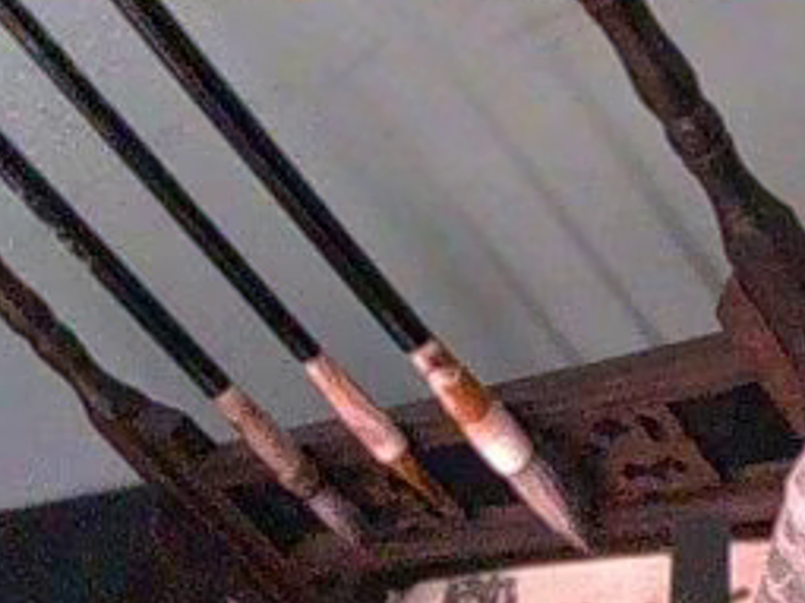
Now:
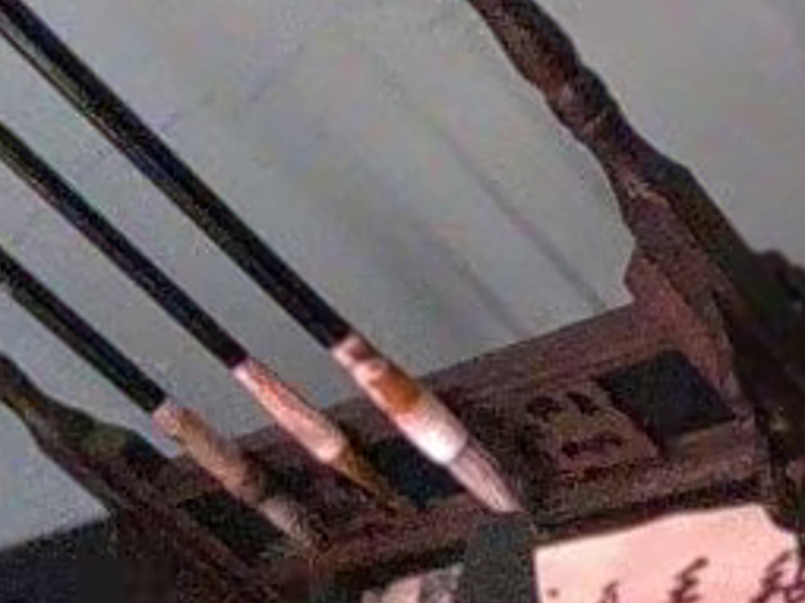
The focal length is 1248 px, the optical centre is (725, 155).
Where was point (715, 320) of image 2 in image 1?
[803, 358]
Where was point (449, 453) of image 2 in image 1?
[514, 465]
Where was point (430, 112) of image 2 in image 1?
[502, 119]
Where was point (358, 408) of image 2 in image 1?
[425, 413]
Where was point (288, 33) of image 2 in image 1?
[370, 29]
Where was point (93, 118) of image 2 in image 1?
[206, 104]
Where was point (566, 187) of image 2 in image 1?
[629, 206]
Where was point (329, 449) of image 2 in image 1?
[390, 450]
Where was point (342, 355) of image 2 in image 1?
[420, 359]
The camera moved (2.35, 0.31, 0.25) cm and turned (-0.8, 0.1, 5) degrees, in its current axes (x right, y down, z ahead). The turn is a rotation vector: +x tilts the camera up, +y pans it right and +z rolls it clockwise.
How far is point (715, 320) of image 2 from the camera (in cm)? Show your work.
Match in image 1: (803, 358)
Lens distortion: small
Corrected for the turn = (803, 358) rotated by (0.8, -0.1, -5) degrees = (817, 333)
Disparity in x = 817 − 715 = 102 px
Pixels from centre = 817 − 725 = 92 px
Depth = (focal length × move right − pixels from centre × move ahead) ÷ disparity = (1248 × 2.35 − 92 × 0.25) ÷ 102 = (2932.8 − 23) ÷ 102 = 2909.8 ÷ 102 = 28.5 cm
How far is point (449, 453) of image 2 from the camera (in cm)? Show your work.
Match in image 1: (514, 465)
Lens distortion: small
Corrected for the turn = (514, 465) rotated by (0.8, -0.1, -5) degrees = (539, 464)
Disparity in x = 539 − 449 = 90 px
Pixels from centre = 539 − 725 = -186 px
Depth = (focal length × move right − pixels from centre × move ahead) ÷ disparity = (1248 × 2.35 − (-186) × 0.25) ÷ 90 = (2932.8 − (-46.5)) ÷ 90 = 2979.3 ÷ 90 = 33.1 cm
